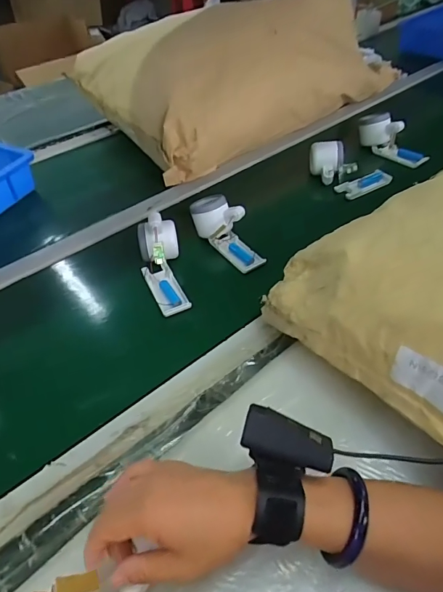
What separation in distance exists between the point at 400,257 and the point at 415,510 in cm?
21.1

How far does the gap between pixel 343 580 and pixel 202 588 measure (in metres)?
0.114

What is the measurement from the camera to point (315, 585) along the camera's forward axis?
1.096 feet

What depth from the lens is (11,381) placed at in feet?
1.778

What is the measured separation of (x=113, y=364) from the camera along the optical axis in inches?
22.15

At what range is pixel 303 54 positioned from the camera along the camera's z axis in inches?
31.88

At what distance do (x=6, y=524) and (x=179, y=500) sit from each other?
198 mm

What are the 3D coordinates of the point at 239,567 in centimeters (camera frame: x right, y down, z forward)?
(1.5, 22.7, 34.6)

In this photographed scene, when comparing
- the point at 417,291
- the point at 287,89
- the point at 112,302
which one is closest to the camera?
the point at 417,291

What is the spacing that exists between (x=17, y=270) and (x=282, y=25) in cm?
67.0

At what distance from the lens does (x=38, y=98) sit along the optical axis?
1.162m

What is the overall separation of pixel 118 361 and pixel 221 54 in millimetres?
555

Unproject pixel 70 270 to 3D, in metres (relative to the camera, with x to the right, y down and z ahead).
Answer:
(-0.234, -0.039, 0.639)

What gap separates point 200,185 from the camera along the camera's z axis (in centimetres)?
79.4

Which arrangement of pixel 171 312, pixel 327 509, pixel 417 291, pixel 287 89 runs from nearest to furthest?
1. pixel 327 509
2. pixel 417 291
3. pixel 171 312
4. pixel 287 89

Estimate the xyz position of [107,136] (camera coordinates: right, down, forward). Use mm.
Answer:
(-263, -366, 950)

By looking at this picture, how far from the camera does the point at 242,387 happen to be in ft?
1.536

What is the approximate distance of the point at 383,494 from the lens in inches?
13.26

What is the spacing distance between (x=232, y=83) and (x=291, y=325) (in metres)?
0.493

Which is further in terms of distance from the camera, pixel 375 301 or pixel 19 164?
pixel 19 164

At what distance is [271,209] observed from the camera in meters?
1.001

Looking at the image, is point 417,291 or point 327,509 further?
point 417,291

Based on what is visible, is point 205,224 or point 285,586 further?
point 205,224
